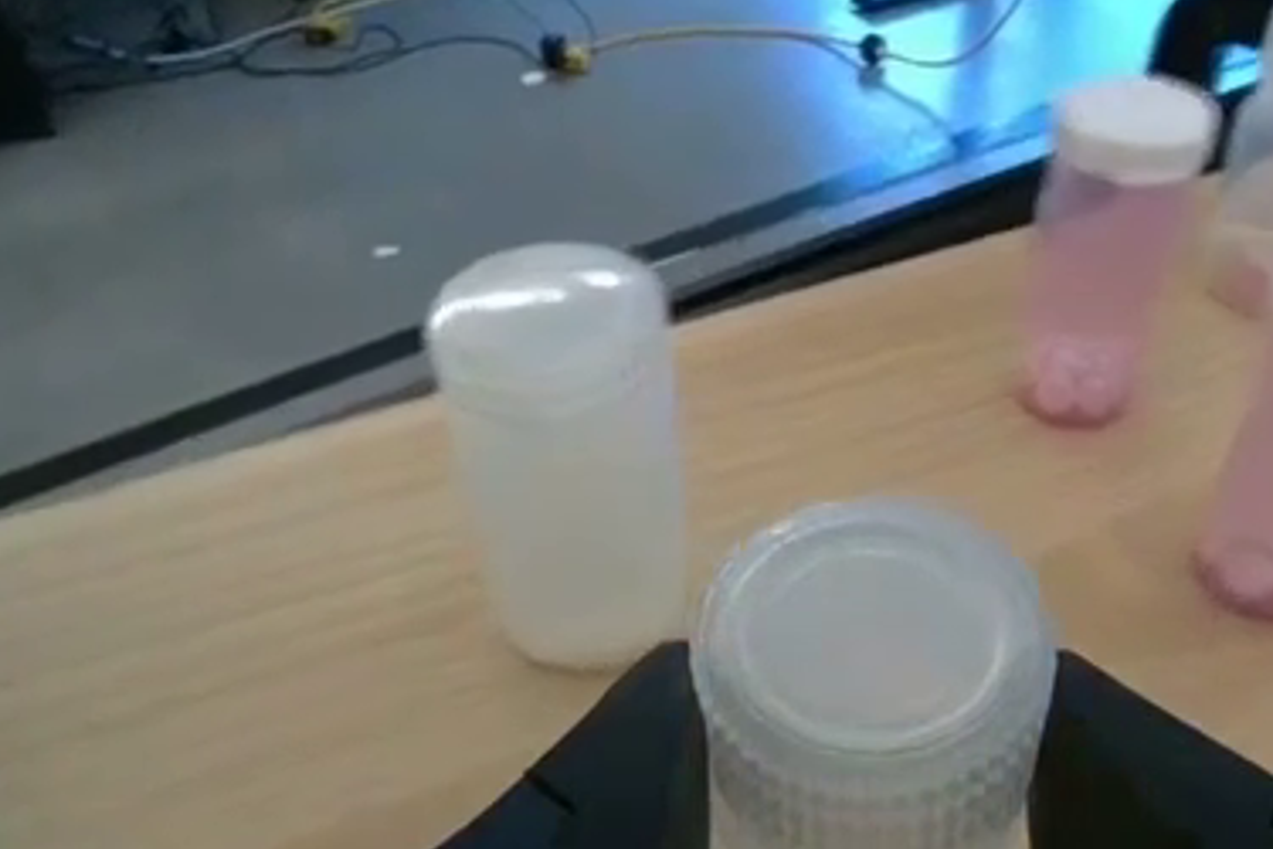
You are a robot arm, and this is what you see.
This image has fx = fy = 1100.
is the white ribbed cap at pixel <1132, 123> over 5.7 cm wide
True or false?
false
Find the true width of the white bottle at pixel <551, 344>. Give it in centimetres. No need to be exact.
about 3 cm
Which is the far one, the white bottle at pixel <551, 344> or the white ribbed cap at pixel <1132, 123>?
the white ribbed cap
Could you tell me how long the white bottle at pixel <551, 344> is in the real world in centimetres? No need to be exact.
about 7 cm
